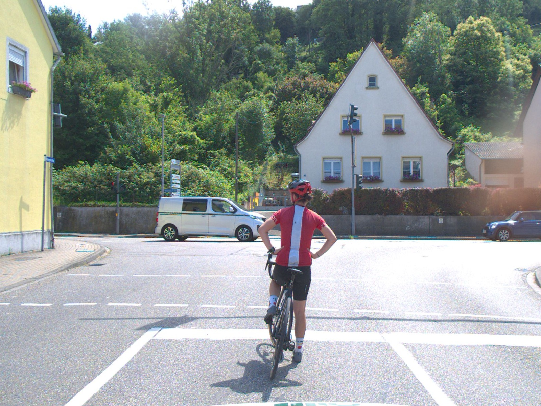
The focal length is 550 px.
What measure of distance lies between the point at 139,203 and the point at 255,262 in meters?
19.6

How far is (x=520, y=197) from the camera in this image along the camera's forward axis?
2911 centimetres

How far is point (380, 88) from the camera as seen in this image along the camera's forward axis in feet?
116

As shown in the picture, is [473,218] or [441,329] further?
[473,218]

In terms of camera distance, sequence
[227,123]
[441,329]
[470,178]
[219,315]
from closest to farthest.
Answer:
[441,329], [219,315], [470,178], [227,123]

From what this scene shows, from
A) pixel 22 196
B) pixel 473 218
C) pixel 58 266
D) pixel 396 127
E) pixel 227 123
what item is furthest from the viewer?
pixel 227 123

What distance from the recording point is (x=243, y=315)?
747 centimetres

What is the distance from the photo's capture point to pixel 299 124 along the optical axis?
6051 centimetres

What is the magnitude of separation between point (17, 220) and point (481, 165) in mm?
43135

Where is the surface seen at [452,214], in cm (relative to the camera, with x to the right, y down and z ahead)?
(995, 61, 2961)

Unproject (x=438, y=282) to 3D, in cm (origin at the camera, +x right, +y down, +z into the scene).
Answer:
(331, 148, 1066)

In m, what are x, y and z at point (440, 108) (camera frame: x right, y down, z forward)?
(20.77, -11.01, 66.18)

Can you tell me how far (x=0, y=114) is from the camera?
14981 millimetres

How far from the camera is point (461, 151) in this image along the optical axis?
195 ft

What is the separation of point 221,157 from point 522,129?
26055mm

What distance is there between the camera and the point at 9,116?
1547 cm

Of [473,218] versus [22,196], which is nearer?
[22,196]

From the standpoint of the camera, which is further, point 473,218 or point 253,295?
point 473,218

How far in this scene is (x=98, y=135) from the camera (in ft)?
142

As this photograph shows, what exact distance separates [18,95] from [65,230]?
18.2 m

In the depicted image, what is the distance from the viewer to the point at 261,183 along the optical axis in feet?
166

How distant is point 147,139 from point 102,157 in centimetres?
321

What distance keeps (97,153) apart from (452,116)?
141 feet
